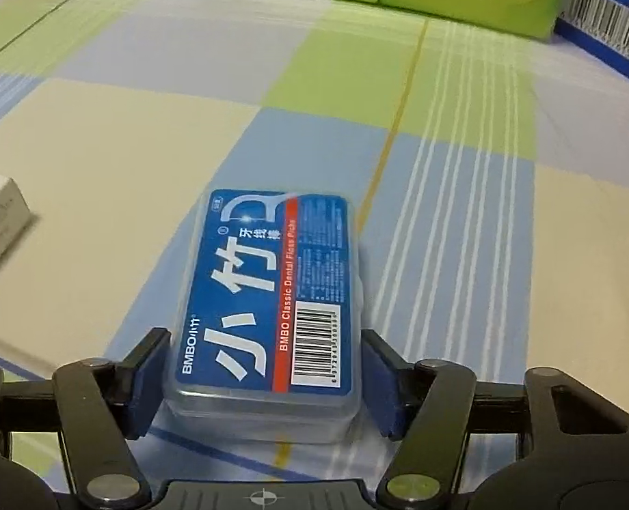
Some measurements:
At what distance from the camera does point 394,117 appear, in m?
Roughly 0.259 m from the viewpoint.
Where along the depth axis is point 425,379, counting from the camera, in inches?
I'd estimate 4.0 in.
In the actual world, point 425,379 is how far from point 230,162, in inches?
Straight line: 6.3 in.
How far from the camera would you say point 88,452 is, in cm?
Roughly 6.4 cm.
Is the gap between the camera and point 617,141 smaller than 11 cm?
Nope
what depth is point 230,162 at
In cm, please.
23.2 cm.
